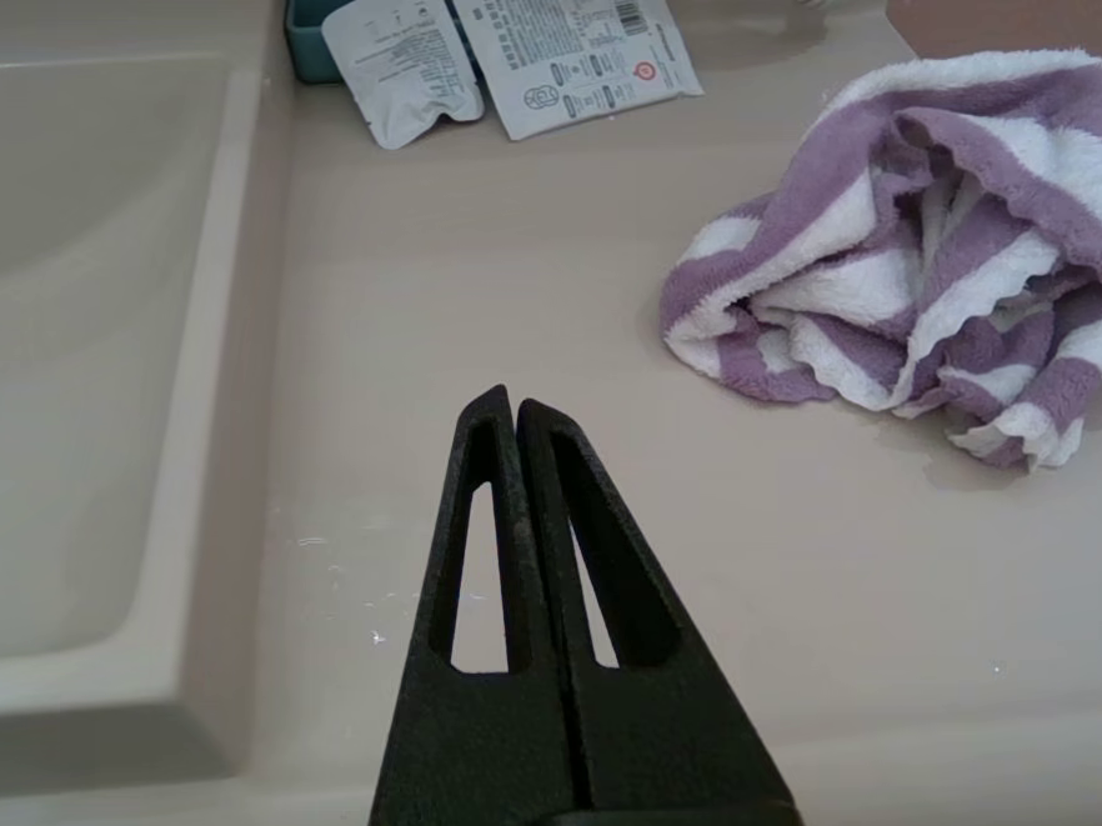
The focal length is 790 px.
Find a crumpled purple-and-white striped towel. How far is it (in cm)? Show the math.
Position in the image: (960, 250)
Edge pixels: (916, 416), (1015, 51)
Size in pixels = sqrt((1015 - 916)^2 + (416 - 51)^2) = 378 px
Physical size: about 13.3 cm
Distance = focal length * physical size / size in pixels = 790 * 13.3 / 378 = 27.8 cm
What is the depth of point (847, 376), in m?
0.300
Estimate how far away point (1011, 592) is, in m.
0.256
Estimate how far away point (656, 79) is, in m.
0.414
